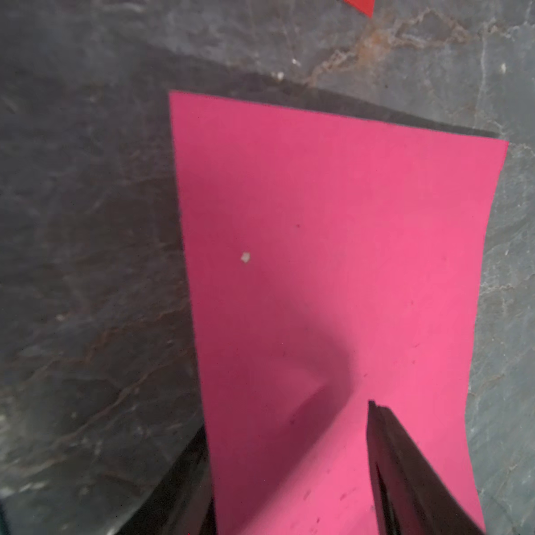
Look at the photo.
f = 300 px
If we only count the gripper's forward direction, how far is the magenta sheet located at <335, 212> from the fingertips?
3.4 cm

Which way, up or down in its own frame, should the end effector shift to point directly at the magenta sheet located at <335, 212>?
up

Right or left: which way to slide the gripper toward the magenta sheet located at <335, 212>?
right

